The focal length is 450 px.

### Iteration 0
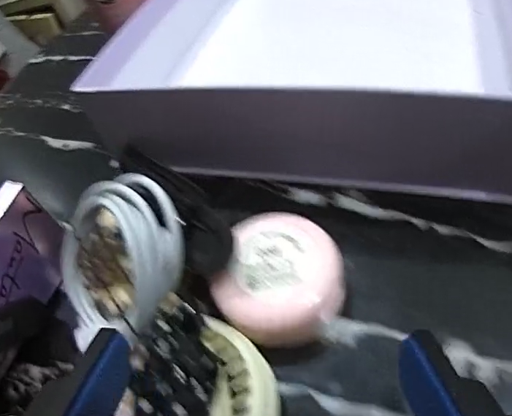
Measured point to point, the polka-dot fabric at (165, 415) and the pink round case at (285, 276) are 0.06 m apart.

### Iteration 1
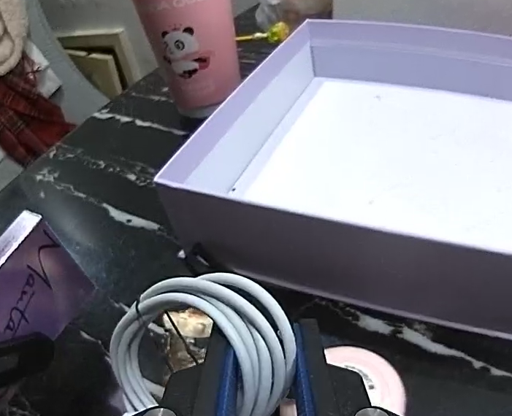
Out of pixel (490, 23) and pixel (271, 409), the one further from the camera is pixel (490, 23).

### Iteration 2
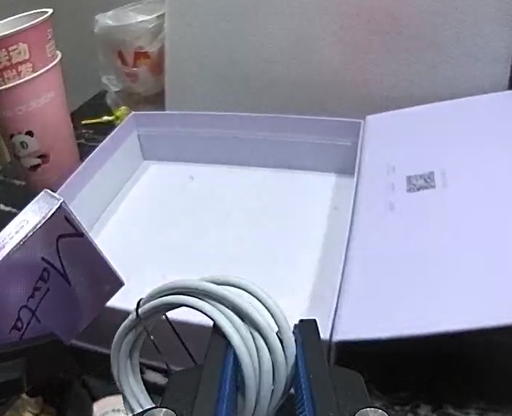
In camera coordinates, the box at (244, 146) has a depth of 0.40 m.
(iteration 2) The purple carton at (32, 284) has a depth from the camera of 0.14 m.
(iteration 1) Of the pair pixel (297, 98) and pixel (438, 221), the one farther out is pixel (297, 98).
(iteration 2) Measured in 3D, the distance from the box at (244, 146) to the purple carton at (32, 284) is 0.28 m.
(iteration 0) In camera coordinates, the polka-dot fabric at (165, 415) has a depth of 0.13 m.
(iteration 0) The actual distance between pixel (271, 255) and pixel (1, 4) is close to 1.17 m.
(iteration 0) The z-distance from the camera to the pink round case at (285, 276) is 0.16 m.
